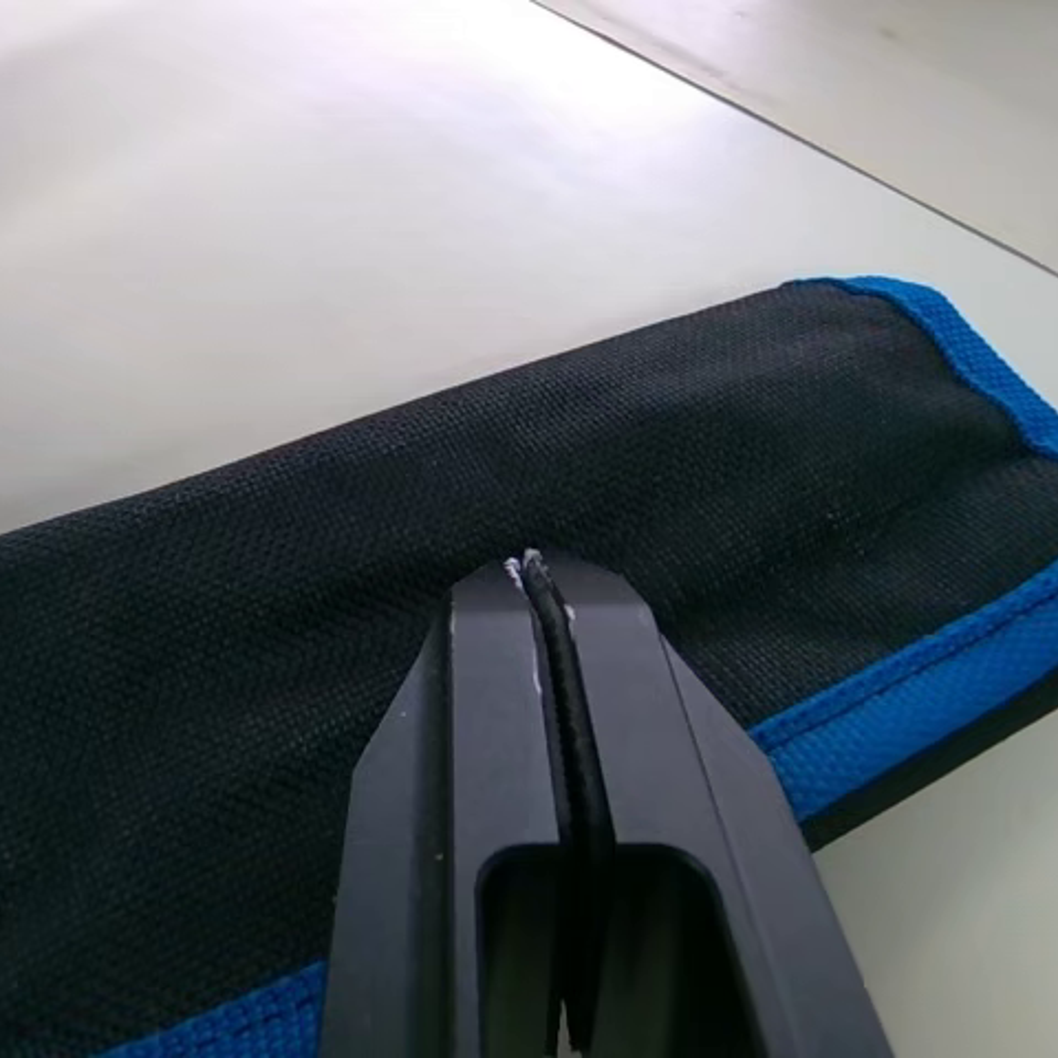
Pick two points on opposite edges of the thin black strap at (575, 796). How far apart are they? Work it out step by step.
Actual span ≈ 3.3 cm
Edges: (556, 589), (595, 1013)
Span in pixels = √((595 − 556)² + (1013 − 589)²) = 426 px
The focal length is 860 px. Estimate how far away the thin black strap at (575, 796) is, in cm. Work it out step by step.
Distance = focal length × actual span ÷ span in pixels = 860 × 3.3 ÷ 426 = 6.7 cm
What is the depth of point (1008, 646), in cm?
9.6
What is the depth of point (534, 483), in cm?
10.9
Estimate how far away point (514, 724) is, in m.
0.063
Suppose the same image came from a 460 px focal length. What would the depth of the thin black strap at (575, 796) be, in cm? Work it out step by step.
Distance = focal length × actual span ÷ span in pixels = 460 × 3.3 ÷ 426 = 3.6 cm
